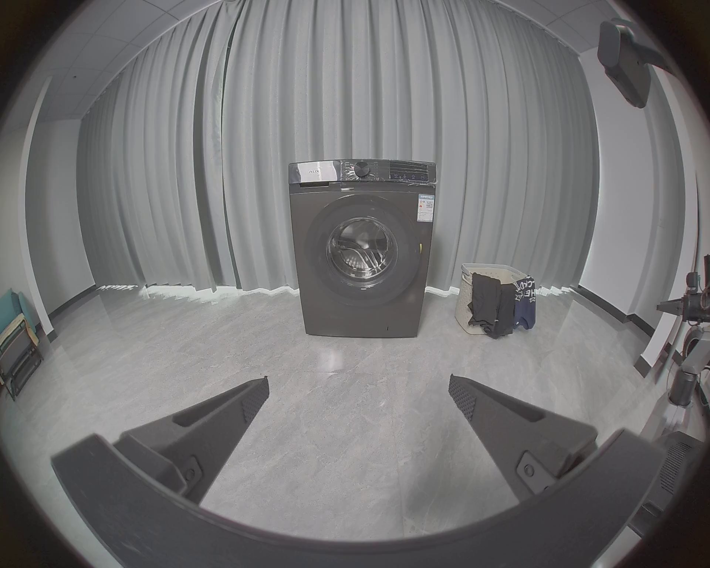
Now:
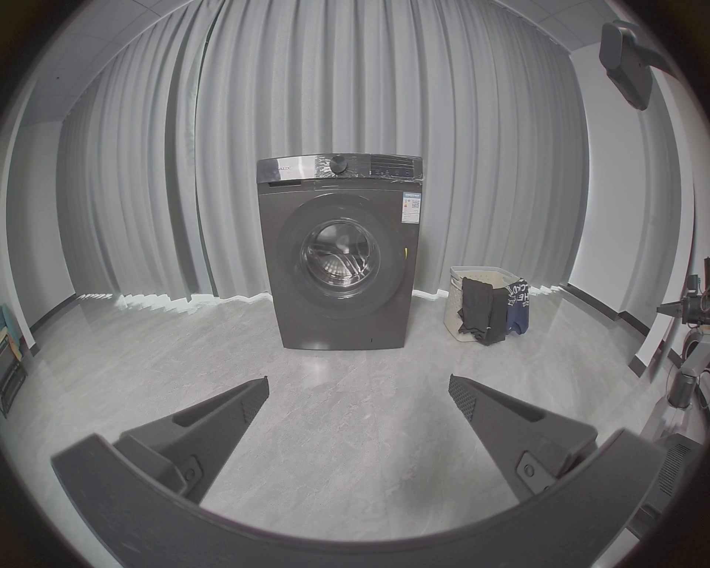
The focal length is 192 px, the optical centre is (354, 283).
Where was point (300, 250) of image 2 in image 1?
[326, 245]
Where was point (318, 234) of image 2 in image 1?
[343, 230]
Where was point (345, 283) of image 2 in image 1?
[365, 275]
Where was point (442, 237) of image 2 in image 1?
[455, 236]
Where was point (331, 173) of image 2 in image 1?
[355, 176]
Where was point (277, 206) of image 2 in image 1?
[307, 205]
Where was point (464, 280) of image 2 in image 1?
[474, 275]
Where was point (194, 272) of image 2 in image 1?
[219, 265]
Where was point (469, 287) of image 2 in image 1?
[479, 282]
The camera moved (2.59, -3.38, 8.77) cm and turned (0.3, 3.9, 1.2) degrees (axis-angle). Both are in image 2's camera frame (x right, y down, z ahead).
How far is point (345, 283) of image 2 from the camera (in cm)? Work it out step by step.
Same point in image 1: (365, 275)
Lens distortion: small
Corrected for the turn = (365, 275) rotated by (-0.3, -3.9, -1.2) degrees = (352, 276)
Disparity in x = 352 - 345 = 7 px, too small to triangulate
Estimated depth ≈ 76.1 cm
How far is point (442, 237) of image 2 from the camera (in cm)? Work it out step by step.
Same point in image 1: (455, 236)
Lens distortion: too large to triangulate
Estimated depth ≈ 123.3 cm
